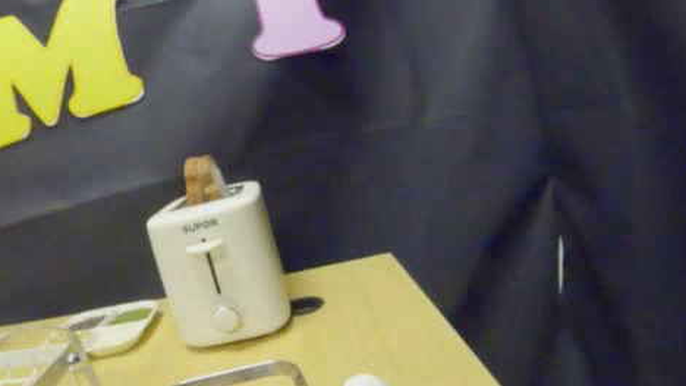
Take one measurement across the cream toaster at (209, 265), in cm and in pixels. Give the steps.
Physical span ≈ 12.9 cm
Edges: (160, 279), (276, 248)
Span in pixels = sqrt((276 - 160)^2 + (279 - 248)^2) = 120 px
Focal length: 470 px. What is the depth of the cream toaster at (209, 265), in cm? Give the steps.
Distance from the camera = focal length * physical span / span in pixels = 470 * 12.9 / 120 = 50.5 cm
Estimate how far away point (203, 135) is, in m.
0.761
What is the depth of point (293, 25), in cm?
72.3
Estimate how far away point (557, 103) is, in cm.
70.8
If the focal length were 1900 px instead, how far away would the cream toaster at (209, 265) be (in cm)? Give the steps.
Distance from the camera = focal length * physical span / span in pixels = 1900 * 12.9 / 120 = 204.2 cm
